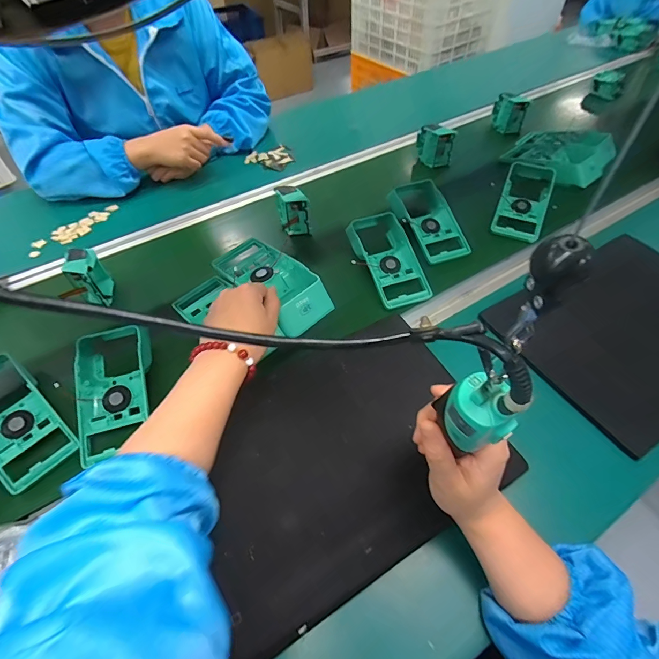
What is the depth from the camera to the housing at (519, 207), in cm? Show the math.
Opposite edges: (534, 164), (512, 239)
Physical span parallel to the image plane ≈ 14.8 cm
Span in the image = sqrt((534 - 512)^2 + (239 - 164)^2) = 78 px
Focal length ≈ 380 px
Depth = focal length * physical span / span in the image = 380 * 14.8 / 78 = 72.1 cm
